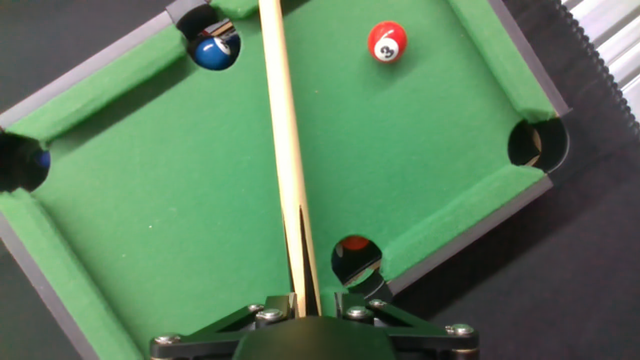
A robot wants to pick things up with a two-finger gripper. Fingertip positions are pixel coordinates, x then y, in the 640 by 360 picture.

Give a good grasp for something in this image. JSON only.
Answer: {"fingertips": [[355, 26], [412, 67]]}

